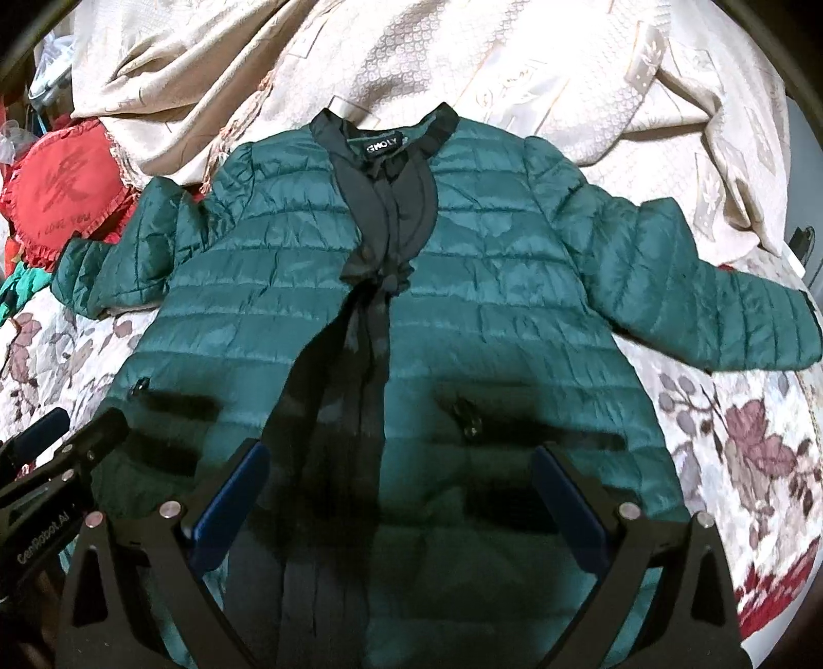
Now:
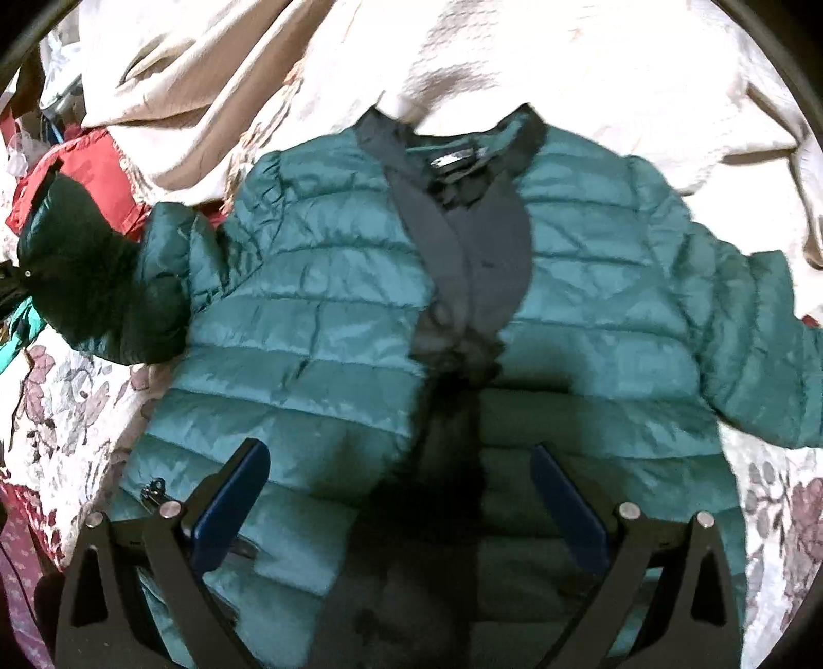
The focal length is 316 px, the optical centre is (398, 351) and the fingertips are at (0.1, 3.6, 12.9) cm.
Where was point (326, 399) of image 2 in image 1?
[279, 306]
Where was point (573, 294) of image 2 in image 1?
[469, 234]
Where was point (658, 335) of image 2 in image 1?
[540, 259]
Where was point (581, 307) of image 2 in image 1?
[475, 243]
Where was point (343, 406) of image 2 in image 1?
[291, 309]
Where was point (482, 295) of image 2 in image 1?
[397, 237]
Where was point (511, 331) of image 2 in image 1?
[418, 261]
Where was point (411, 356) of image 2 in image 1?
[342, 279]
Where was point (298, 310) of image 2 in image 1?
[261, 256]
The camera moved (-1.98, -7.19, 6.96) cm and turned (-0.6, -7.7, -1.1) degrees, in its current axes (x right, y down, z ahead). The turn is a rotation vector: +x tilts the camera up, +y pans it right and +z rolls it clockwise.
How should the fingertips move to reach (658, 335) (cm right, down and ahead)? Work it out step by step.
Same point in image 1: (540, 259)
Lens distortion: too large to triangulate
Estimated depth ≈ 17.0 cm
Right of the camera ≈ 18.8 cm
Down from the camera ≈ -1.2 cm
From the fingertips = (right, down, depth) - fingertips = (18.8, -1.2, 17.0) - (0.1, 3.6, 12.9) = (18.7, -4.8, 4.1) cm
Between the fingers? no
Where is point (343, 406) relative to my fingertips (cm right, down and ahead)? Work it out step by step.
Same point in image 1: (291, 309)
Lens distortion: small
With the camera's turn undone = (291, 309) rotated by (0.6, 7.7, 1.1) degrees = (337, 306)
Shift in y = 306 - 406 = -100 px
Pixels from centre = 306 - 351 = -45 px
Depth = (focal length * move down - pixels from centre * move ahead) / shift = (316 * (-7.19) - (-45) * 6.96) / (-100) = (-2272.04 - (-313.2)) / (-100) = -1958.84 / (-100) = 19.6 cm
Right of the camera = (x - centre x) * depth / focal length = (343 - 398) * 19.6 / 316 = -3.4 cm
Down from the camera = (y - centre y) * depth / focal length = (406 - 351) * 19.6 / 316 = 3.4 cm
From the fingertips = (right, down, depth) - fingertips = (-3.4, 3.4, 19.6) - (0.1, 3.6, 12.9) = (-3.5, -0.2, 6.7) cm
Between the fingers? no
